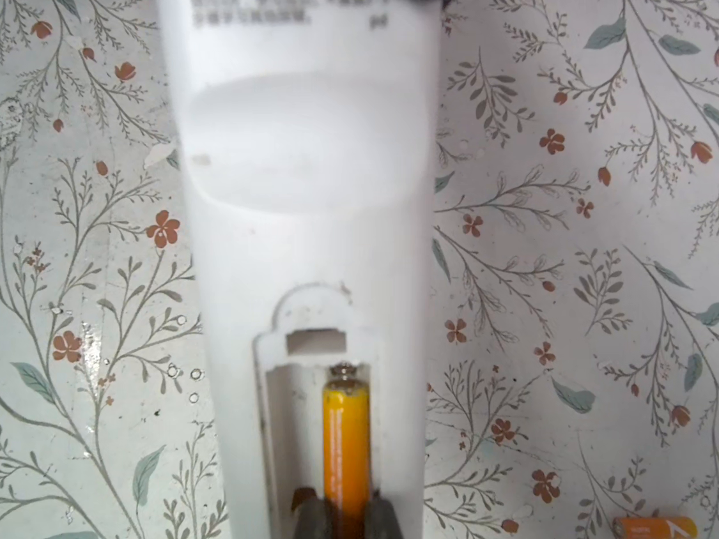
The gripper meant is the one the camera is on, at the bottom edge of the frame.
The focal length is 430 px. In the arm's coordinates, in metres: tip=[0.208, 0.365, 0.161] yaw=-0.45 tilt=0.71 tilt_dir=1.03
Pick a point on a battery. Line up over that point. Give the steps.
Battery: pixel (355, 468)
Spot straight below the gripper: (325, 444)
Gap right in the image ≈ 0.002 m
Gap up in the image ≈ 0.013 m (as if seen from straight overhead; perspective puts the point's pixel below the landing spot)
Image right, in the arm's axes = (cos(yaw), sin(yaw)) = (cos(-0.45), sin(-0.45)) = (0.900, -0.435)
Image up, in the arm's axes = (-sin(yaw), cos(yaw)) = (0.435, 0.900)
Move = gap right × image right + gap up × image up = 0.002 × (0.900, -0.435) + 0.013 × (0.435, 0.900) = (0.007, 0.011) m
Target = tip + move = (0.208, 0.365) + (0.007, 0.011) = (0.215, 0.376) m
Distance to move = √(0.007² + 0.011²) = 0.013 m
Already lined up (within 0.02 m)? 0.013 < 0.02, so yes
